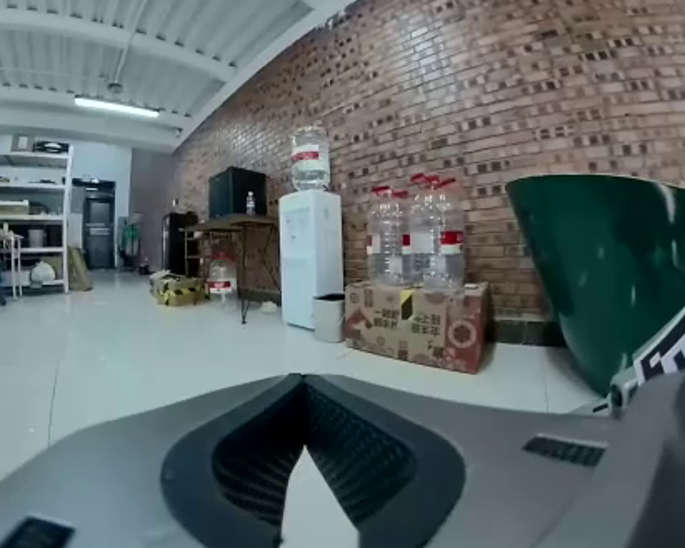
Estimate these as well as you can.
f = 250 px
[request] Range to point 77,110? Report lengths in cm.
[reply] About 199.4 cm from the camera.
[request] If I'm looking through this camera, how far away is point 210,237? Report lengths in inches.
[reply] The camera is 110.2 in from point 210,237.
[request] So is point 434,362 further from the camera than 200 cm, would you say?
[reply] no
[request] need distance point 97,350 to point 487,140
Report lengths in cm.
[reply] It's about 227.5 cm.
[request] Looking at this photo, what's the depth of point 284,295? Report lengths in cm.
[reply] Looks like 159.2 cm.
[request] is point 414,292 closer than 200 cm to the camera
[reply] yes
